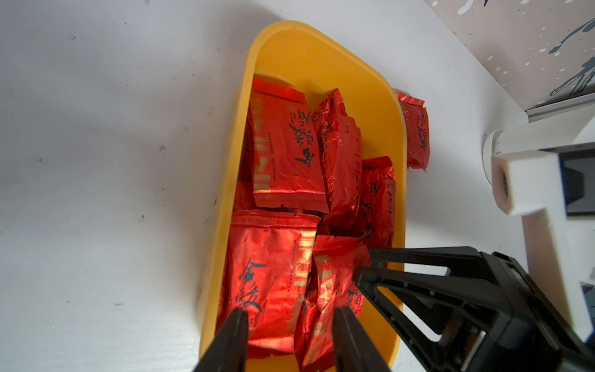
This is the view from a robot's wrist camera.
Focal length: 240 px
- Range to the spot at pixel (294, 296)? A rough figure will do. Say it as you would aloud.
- six inches
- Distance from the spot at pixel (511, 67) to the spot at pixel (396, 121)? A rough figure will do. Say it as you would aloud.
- twenty-four inches
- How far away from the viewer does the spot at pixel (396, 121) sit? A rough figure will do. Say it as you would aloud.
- nine inches
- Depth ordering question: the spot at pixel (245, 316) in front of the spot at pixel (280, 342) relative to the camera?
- yes
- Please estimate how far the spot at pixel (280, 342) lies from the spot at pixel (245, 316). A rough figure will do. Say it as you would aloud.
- four inches
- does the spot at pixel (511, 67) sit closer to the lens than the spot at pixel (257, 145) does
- no
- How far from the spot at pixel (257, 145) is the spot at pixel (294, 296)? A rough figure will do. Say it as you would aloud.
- four inches
